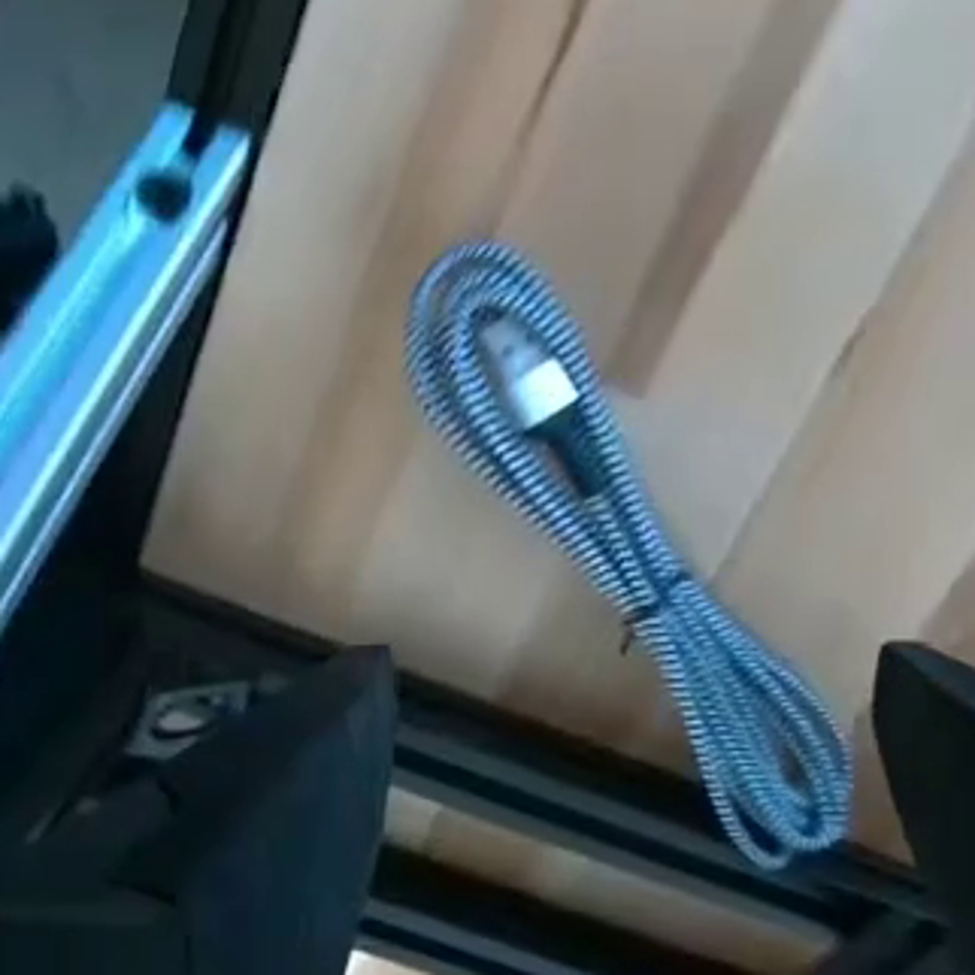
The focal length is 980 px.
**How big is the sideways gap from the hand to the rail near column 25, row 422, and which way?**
111 mm left to line up with the rail near column 25, row 422.

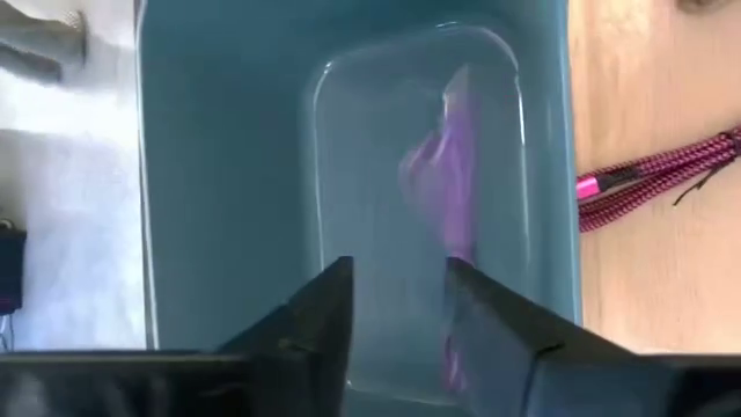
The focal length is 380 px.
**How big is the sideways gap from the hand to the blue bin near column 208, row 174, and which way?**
107 mm left to line up with the blue bin near column 208, row 174.

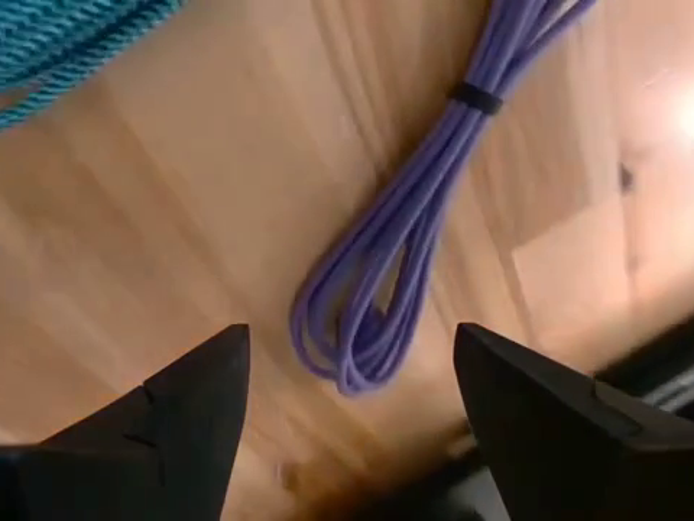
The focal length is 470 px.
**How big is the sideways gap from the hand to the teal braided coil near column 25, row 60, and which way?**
69 mm left to line up with the teal braided coil near column 25, row 60.

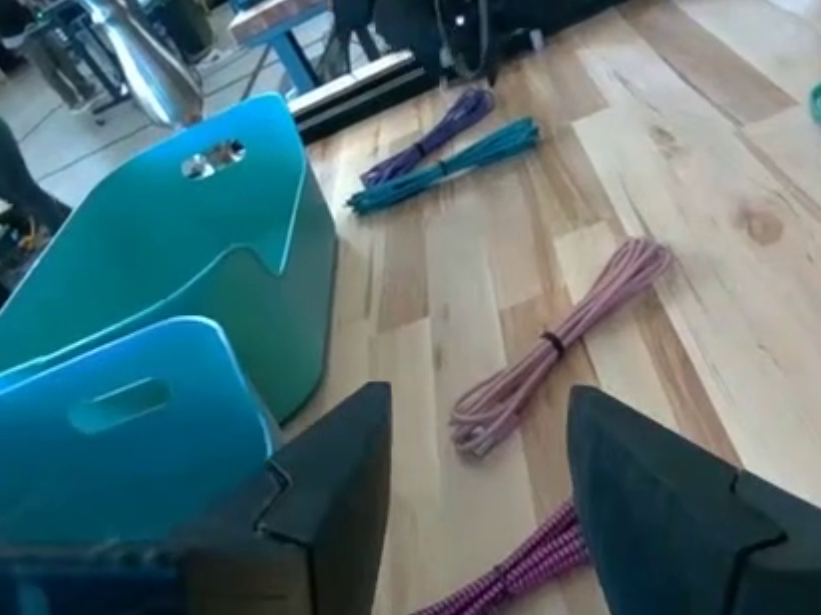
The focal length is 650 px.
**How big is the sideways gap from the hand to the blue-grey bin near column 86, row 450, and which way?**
194 mm left to line up with the blue-grey bin near column 86, row 450.

